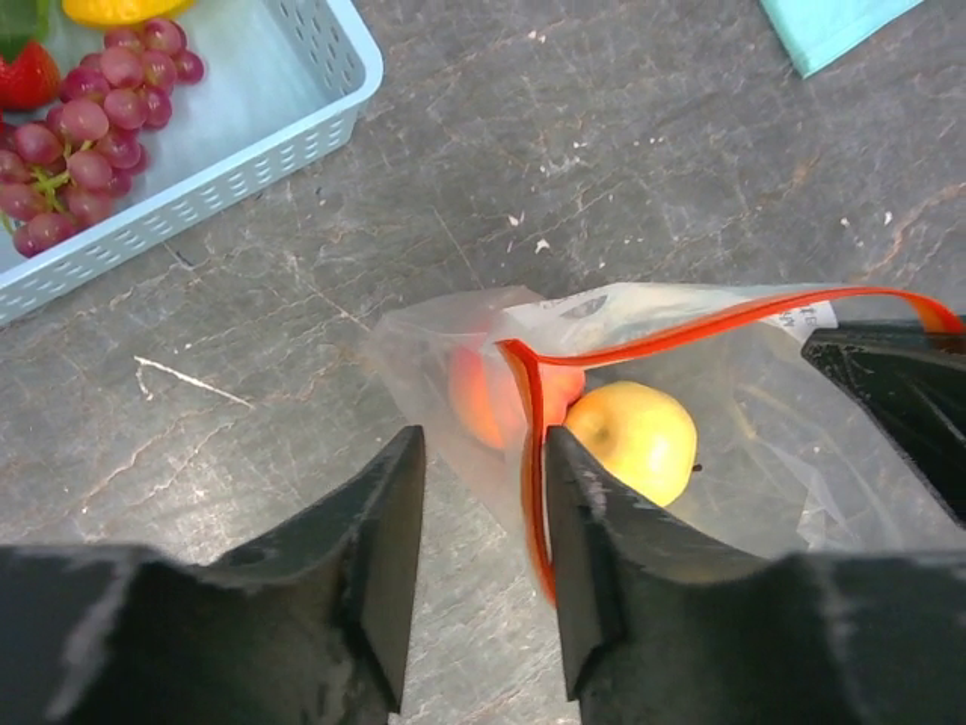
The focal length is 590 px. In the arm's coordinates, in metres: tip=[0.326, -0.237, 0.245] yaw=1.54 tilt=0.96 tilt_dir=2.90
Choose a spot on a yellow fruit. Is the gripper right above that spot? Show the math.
Yellow fruit: pixel (636, 429)
Going straight down, the gripper lands at: (381, 412)
Offset right in the picture ≈ 0.122 m
Offset up in the picture ≈ -0.009 m
Picture right, in the arm's axes = (cos(yaw), sin(yaw)) = (cos(1.54), sin(1.54)) = (0.031, 1.000)
Picture up, in the arm's axes = (-sin(yaw), cos(yaw)) = (-1.000, 0.031)
Move = offset right × picture right + offset up × picture up = 0.122 × (0.031, 1.000) + (-0.009) × (-1.000, 0.031) = (0.013, 0.122) m
Target = tip + move = (0.326, -0.237) + (0.013, 0.122) = (0.339, -0.115) m
Distance to move = √(0.013² + 0.122²) = 0.123 m
Lined up (within 0.02 m)? 0.123 ≥ 0.02, so no
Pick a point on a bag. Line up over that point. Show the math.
Bag: pixel (719, 355)
Going straight down, the gripper lands at: (381, 412)
Offset right in the picture ≈ 0.248 m
Offset up in the picture ≈ 0.038 m
Picture right, in the arm's axes = (cos(yaw), sin(yaw)) = (cos(1.54), sin(1.54)) = (0.031, 1.000)
Picture up, in the arm's axes = (-sin(yaw), cos(yaw)) = (-1.000, 0.031)
Move = offset right × picture right + offset up × picture up = 0.248 × (0.031, 1.000) + 0.038 × (-1.000, 0.031) = (-0.030, 0.249) m
Target = tip + move = (0.326, -0.237) + (-0.030, 0.249) = (0.296, 0.012) m
Distance to move = √((-0.030)² + 0.249²) = 0.251 m
Already lined up (within 0.02 m)? 0.251 ≥ 0.02, so no
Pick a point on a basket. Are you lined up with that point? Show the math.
Basket: pixel (293, 76)
Going straight down, the gripper lands at: (381, 412)
Offset right in the picture ≈ -0.055 m
Offset up in the picture ≈ 0.200 m
Picture right, in the arm's axes = (cos(yaw), sin(yaw)) = (cos(1.54), sin(1.54)) = (0.031, 1.000)
Picture up, in the arm's axes = (-sin(yaw), cos(yaw)) = (-1.000, 0.031)
Move = offset right × picture right + offset up × picture up = -0.055 × (0.031, 1.000) + 0.200 × (-1.000, 0.031) = (-0.202, -0.049) m
Target = tip + move = (0.326, -0.237) + (-0.202, -0.049) = (0.124, -0.286) m
Distance to move = √((-0.202)² + (-0.049)²) = 0.208 m
Lined up (within 0.02 m)? 0.208 ≥ 0.02, so no
